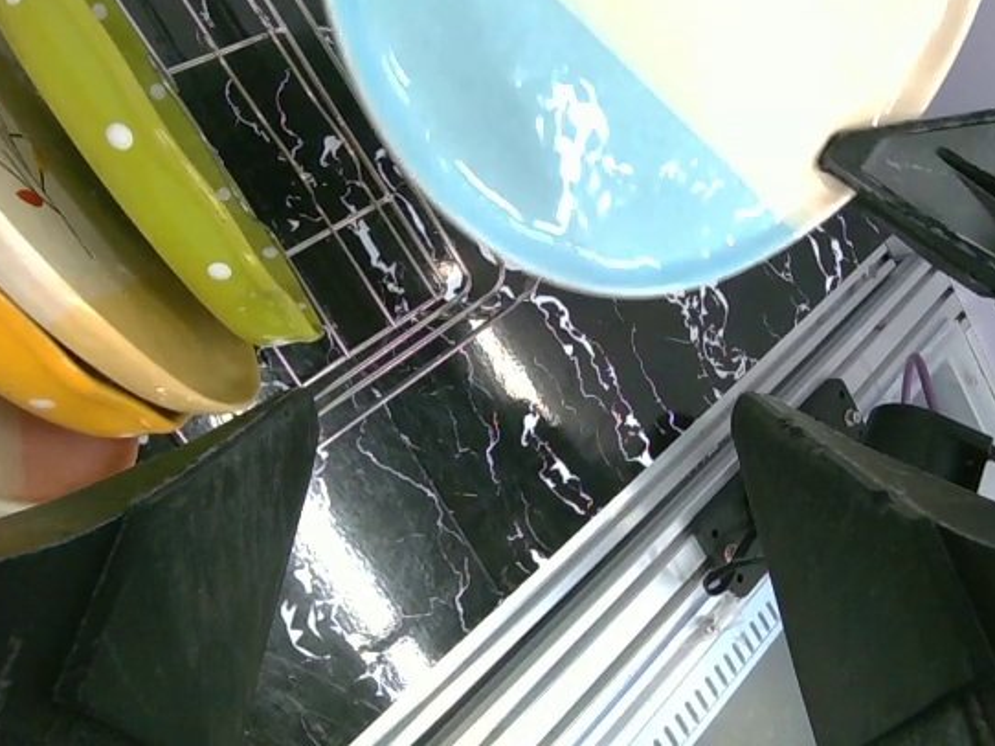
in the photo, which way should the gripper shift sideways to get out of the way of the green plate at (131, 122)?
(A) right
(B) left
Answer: A
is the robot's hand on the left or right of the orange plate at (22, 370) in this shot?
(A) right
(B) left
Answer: A
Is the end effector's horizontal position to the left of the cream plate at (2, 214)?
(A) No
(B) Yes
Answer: A
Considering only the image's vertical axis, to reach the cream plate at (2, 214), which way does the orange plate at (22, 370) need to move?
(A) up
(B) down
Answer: A
